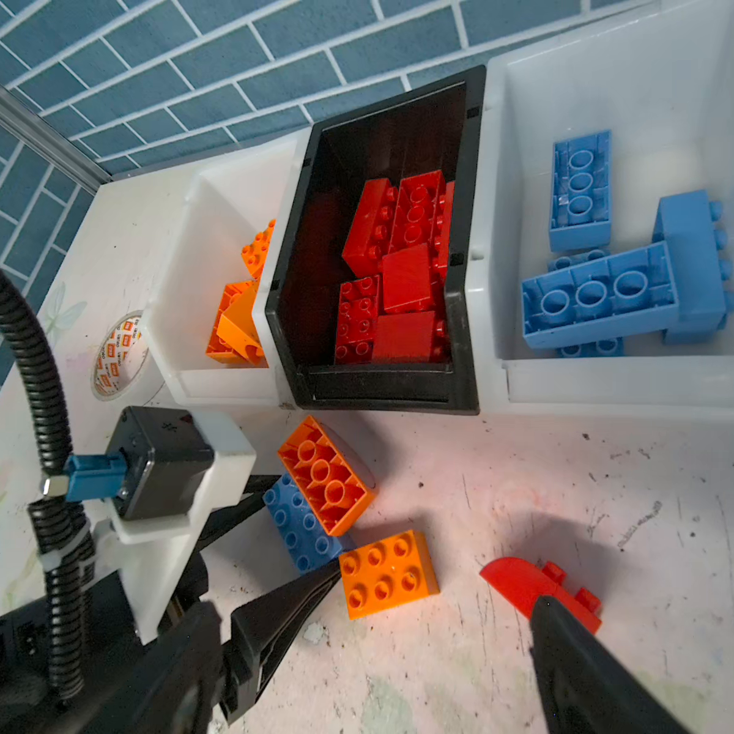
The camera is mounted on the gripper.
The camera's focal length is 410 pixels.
In image pixels, stepping by dx = x of the blue lego at (x=580, y=174) minus x of the orange brick at (x=388, y=577) moves you which way, right or left? -> right
Turn the photo upside down with a half-turn. Is the blue lego at (x=580, y=174) then to the right or left of the orange brick at (x=388, y=577)? -> left
